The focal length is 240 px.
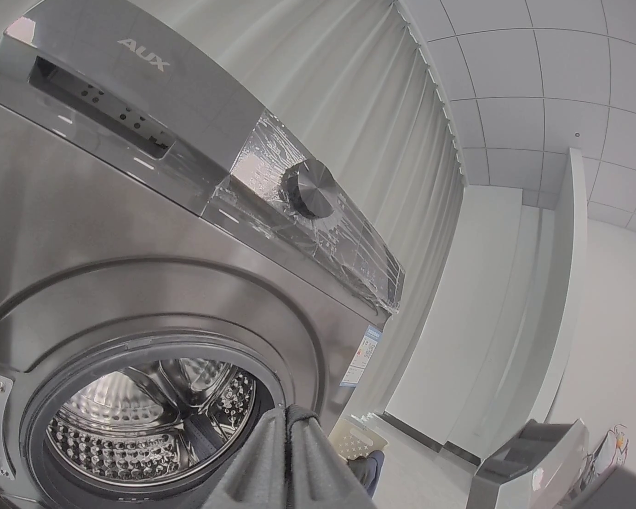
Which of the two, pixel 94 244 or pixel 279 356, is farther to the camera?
pixel 279 356

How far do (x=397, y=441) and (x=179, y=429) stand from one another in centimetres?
196.4

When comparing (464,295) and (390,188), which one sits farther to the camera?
(464,295)

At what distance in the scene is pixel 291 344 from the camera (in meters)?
0.269

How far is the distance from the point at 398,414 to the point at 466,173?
278.6 cm

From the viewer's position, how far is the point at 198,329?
18.6 cm

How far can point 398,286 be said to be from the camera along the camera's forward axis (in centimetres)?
41.2

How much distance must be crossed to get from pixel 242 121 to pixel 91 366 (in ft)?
0.747

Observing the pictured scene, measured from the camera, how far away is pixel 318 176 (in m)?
0.230

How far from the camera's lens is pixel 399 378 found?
83.57 inches

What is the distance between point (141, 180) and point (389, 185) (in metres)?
1.357

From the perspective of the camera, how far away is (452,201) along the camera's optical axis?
2.397 metres

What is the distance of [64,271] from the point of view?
4.04 inches

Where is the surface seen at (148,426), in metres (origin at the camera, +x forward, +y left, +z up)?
(0.369, 0.378, -0.387)

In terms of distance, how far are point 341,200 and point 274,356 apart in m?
0.198

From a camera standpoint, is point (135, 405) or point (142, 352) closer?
point (142, 352)

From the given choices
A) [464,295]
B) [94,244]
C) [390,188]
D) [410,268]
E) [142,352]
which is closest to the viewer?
[94,244]

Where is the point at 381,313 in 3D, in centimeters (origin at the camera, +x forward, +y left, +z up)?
(39.2, -10.8, -9.7)

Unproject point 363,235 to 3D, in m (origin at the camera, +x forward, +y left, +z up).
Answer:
(0.320, -0.060, 0.026)

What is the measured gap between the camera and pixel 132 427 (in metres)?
0.336

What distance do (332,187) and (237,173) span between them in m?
0.104

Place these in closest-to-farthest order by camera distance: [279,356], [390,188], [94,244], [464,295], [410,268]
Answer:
[94,244] → [279,356] → [390,188] → [410,268] → [464,295]

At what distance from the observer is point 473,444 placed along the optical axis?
5.190ft
